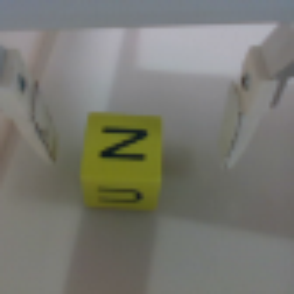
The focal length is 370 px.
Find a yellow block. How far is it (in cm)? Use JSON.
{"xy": [124, 159], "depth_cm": 15.7}
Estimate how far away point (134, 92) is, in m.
0.219
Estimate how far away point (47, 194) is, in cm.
18.8
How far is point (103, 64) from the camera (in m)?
0.228
